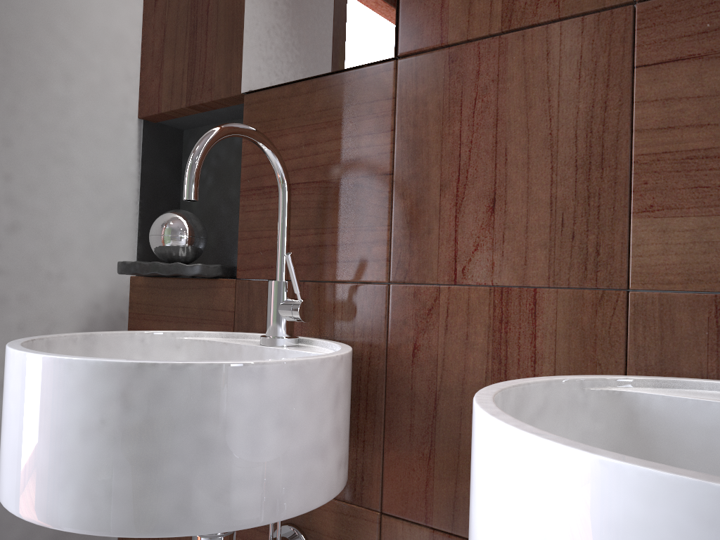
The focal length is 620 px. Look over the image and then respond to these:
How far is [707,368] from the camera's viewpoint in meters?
0.63

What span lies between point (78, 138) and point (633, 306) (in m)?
1.00

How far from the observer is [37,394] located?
0.62m

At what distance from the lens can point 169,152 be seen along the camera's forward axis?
1325mm

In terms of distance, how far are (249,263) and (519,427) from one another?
0.74m

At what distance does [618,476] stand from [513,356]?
467mm

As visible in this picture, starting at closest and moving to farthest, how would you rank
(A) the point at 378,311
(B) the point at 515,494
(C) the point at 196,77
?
(B) the point at 515,494 < (A) the point at 378,311 < (C) the point at 196,77

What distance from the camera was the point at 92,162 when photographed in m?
1.19

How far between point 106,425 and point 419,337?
0.41m

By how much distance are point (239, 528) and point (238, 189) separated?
759mm

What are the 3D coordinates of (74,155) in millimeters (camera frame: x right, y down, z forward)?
(-530, -212, 1156)

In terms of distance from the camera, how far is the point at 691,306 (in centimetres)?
64

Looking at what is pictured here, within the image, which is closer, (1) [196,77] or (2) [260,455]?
(2) [260,455]

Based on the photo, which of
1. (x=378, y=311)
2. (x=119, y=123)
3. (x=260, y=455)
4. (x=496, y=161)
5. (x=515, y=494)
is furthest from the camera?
(x=119, y=123)

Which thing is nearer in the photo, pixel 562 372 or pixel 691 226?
pixel 691 226

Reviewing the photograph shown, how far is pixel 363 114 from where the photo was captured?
2.99ft

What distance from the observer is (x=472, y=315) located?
2.59ft

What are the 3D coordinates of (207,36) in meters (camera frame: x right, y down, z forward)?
(-0.28, -0.43, 1.14)

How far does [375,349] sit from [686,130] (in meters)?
0.47

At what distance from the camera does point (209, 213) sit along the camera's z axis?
129 cm

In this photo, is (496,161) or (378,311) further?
(378,311)

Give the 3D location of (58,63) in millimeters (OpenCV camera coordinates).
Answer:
(-547, -375, 1132)

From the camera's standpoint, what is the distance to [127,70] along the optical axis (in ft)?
4.07
